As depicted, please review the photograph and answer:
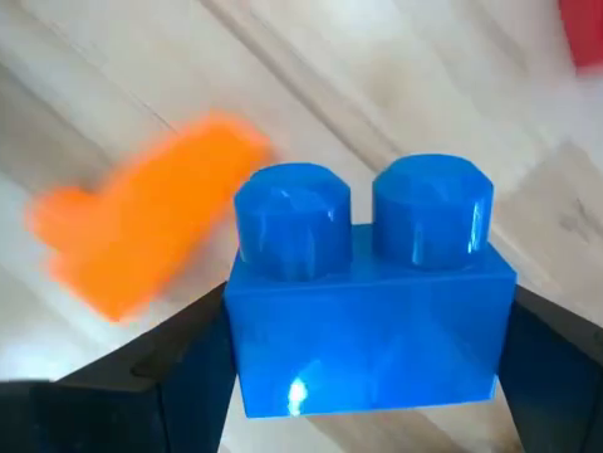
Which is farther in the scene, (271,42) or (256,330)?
(271,42)

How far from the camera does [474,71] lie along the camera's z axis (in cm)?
16.4

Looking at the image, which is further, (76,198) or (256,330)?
(76,198)

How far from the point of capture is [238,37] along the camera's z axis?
173 mm

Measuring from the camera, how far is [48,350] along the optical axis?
0.22 meters

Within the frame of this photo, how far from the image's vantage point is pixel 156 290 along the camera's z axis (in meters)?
0.18

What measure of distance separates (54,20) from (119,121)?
5.0 cm

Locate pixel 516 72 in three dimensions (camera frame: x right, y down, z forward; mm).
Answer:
(89, -63, 162)

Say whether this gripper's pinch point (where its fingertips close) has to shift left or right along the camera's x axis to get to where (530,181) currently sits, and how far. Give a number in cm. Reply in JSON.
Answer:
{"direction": "right", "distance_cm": 8.5}

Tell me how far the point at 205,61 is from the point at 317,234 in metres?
0.13

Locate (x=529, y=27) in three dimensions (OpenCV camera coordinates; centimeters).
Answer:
(9.2, -8.0, 15.8)

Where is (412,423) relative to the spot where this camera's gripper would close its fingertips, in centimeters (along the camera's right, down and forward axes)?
(4.2, 8.0, 9.2)

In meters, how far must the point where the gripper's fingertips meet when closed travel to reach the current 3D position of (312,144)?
0.09

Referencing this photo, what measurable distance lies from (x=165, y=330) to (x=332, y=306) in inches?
1.31

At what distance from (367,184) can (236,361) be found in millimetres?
107

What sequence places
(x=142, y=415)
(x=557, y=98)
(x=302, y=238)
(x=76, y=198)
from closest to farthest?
(x=142, y=415), (x=302, y=238), (x=557, y=98), (x=76, y=198)

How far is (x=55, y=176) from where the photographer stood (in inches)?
7.68

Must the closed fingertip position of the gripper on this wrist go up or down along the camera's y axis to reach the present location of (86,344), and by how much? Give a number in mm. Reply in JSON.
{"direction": "down", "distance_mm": 42}

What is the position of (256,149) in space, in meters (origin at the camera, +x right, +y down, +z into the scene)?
(-0.018, -0.032, 0.169)

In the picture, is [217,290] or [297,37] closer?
[217,290]

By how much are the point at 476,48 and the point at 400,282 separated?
12.6 cm

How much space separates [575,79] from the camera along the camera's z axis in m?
0.16

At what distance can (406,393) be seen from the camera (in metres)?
0.09

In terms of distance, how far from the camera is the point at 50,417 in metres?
0.04

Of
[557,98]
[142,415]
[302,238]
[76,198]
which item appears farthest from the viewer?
[76,198]

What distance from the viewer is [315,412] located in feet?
0.32

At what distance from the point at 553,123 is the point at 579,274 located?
69 millimetres
